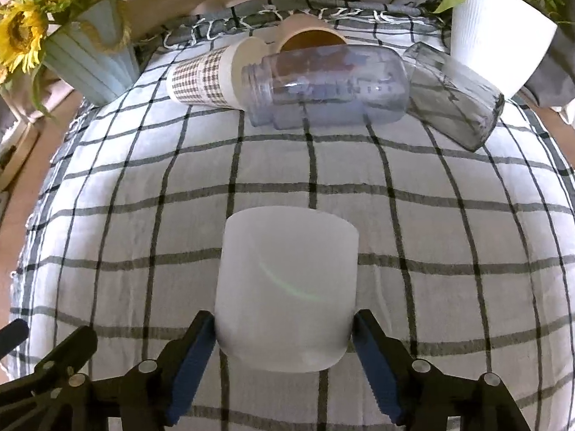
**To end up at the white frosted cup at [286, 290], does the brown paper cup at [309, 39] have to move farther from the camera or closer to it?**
closer

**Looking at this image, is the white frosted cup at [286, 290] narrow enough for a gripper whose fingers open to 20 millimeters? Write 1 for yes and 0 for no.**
0

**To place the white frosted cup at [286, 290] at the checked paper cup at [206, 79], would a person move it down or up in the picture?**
up

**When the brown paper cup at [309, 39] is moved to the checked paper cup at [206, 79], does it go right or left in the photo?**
left

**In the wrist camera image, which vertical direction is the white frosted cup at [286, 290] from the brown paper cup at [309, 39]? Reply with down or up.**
down

